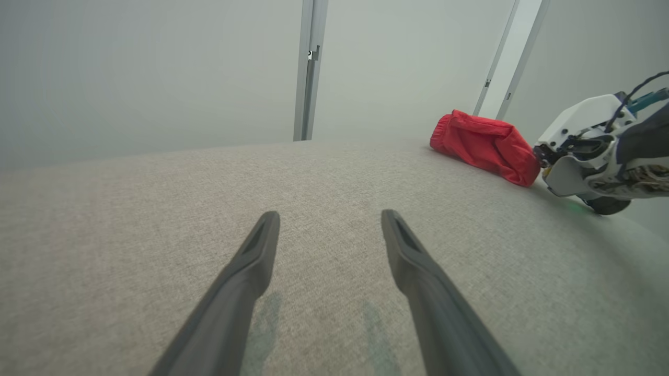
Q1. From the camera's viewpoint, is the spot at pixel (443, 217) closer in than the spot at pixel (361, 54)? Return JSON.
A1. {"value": true}

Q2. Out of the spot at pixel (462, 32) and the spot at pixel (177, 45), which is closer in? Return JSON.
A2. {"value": "spot at pixel (177, 45)"}

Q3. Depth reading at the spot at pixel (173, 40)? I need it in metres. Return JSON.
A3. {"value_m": 0.465}

